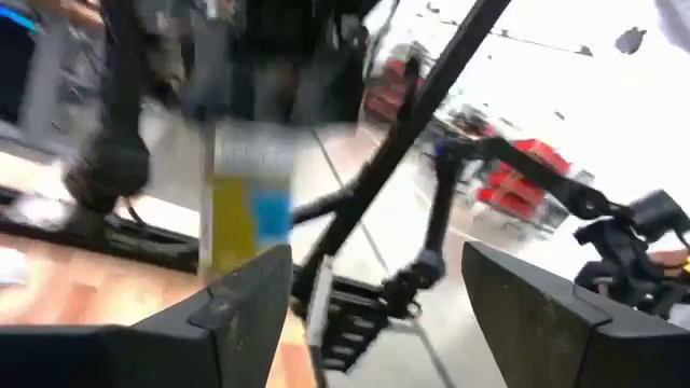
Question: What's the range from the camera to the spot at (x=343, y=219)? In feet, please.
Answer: 2.0 ft

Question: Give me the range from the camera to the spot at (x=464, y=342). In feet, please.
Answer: 8.1 ft

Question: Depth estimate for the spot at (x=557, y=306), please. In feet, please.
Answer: 0.2 ft

